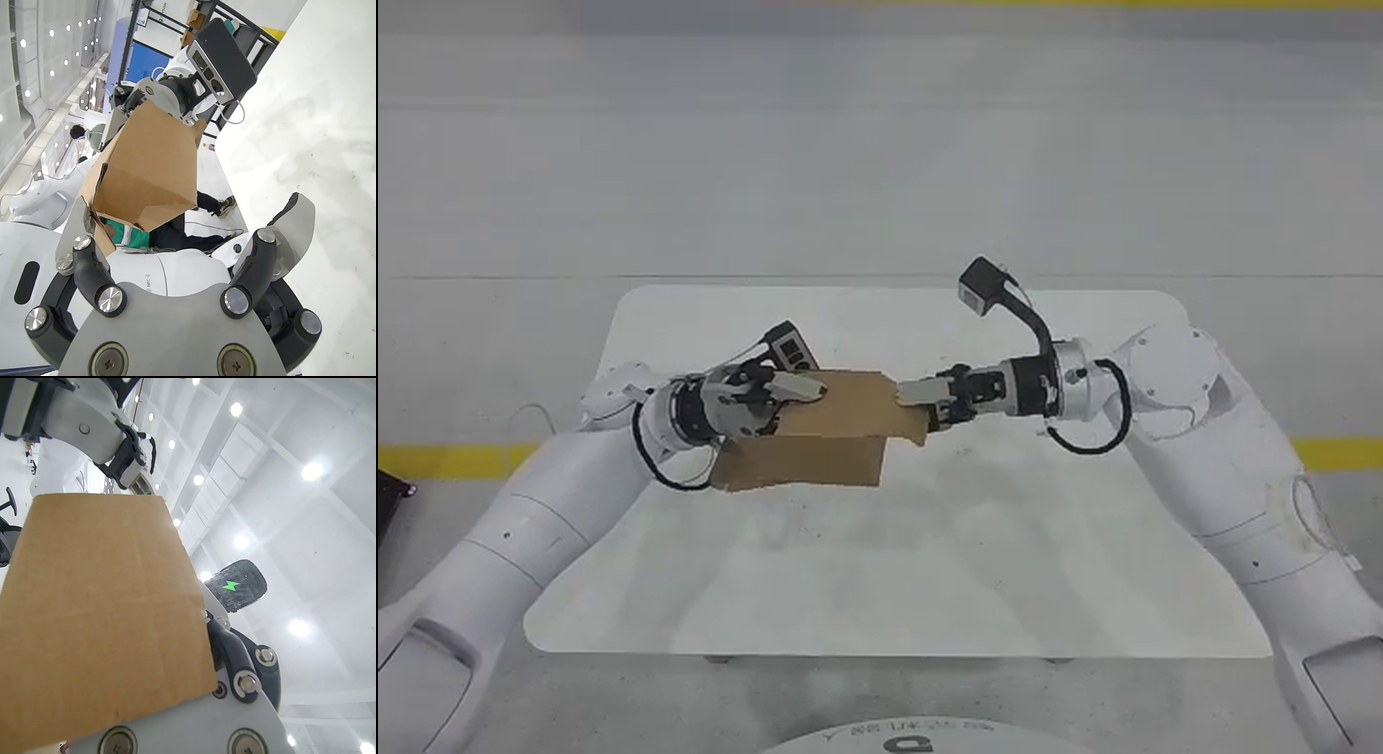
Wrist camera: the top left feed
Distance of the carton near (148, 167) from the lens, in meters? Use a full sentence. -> The carton near (148, 167) has a depth from the camera of 0.136 meters.
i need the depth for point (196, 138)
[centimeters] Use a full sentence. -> Point (196, 138) appears at a camera distance of 20.3 centimeters.
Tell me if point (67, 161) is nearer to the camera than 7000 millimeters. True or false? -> True.
